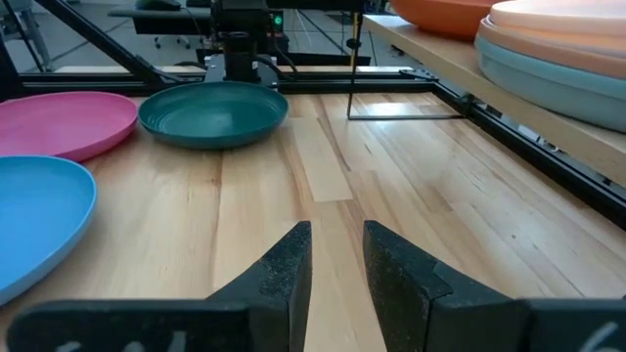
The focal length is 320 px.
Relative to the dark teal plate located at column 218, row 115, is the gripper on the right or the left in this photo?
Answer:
right
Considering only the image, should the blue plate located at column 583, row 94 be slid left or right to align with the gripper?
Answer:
left
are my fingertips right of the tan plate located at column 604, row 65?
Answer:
no
